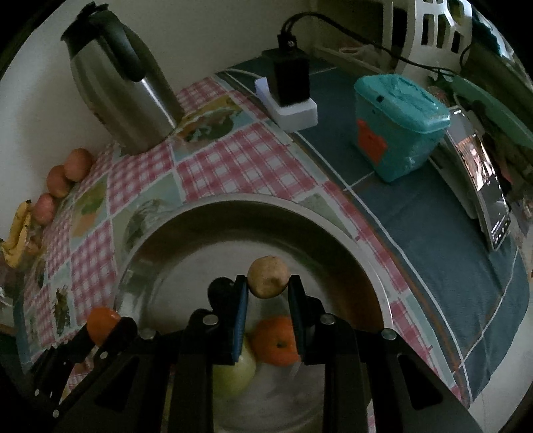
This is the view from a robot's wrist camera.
Suppose the photo is turned upside down. Does the small tan fruit at pixel 269,276 end up nearer the bottom than the green apple?
Yes
If the wrist turned the camera away from the teal box at pixel 396,126, would it be turning left or right?
Left
